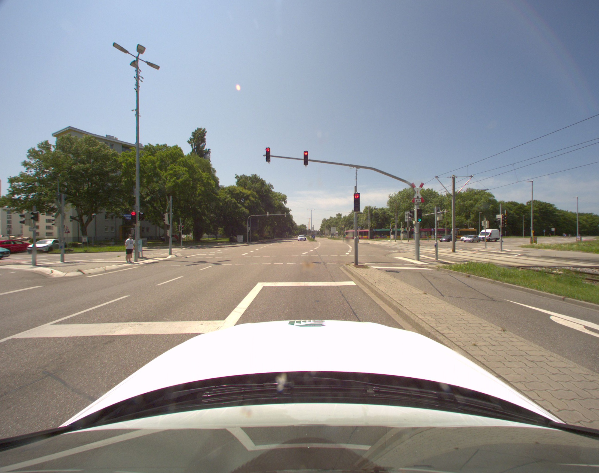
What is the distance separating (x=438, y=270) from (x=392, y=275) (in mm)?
3406

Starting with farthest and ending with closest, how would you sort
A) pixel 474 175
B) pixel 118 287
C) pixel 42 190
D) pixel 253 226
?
pixel 253 226 → pixel 42 190 → pixel 474 175 → pixel 118 287

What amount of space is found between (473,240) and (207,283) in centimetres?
5242

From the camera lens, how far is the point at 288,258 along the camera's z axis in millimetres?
14302

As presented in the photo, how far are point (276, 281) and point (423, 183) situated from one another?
11478 mm

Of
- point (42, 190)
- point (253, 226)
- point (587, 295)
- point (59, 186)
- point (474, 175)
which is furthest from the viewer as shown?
point (253, 226)

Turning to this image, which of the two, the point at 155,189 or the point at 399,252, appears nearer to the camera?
the point at 399,252

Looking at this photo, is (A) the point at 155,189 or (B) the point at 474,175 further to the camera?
(A) the point at 155,189

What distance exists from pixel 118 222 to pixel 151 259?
160 ft

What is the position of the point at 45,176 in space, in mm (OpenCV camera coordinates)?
(-38383, -8576, 33304)

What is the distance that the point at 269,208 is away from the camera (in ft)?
173

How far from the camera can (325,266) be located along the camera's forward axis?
10632mm

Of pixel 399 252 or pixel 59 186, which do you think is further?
pixel 59 186

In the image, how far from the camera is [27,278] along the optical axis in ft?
29.4

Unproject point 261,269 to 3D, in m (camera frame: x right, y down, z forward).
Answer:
(-1.83, 1.50, 9.79)

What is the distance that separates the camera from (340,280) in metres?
7.39

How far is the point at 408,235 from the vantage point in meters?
69.6

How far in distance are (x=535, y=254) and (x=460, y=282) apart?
1655 cm

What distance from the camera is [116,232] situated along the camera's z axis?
5115 cm

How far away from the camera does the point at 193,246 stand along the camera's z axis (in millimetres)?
34878

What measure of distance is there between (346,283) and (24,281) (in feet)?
39.2

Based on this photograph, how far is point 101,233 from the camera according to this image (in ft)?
162

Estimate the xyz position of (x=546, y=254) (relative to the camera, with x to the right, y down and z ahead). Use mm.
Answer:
(18680, 1492, 17215)
